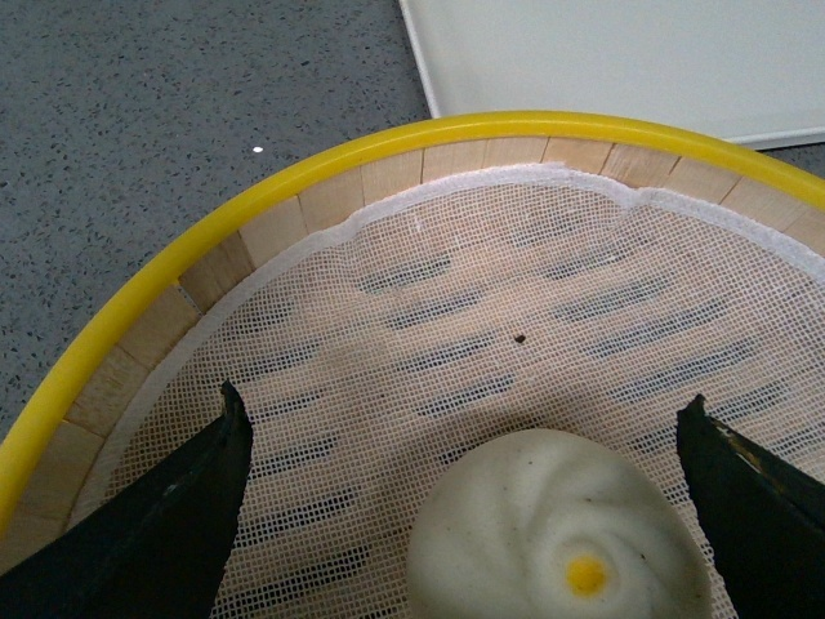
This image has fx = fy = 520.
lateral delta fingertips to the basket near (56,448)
left by 7.5cm
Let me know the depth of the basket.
9.5cm
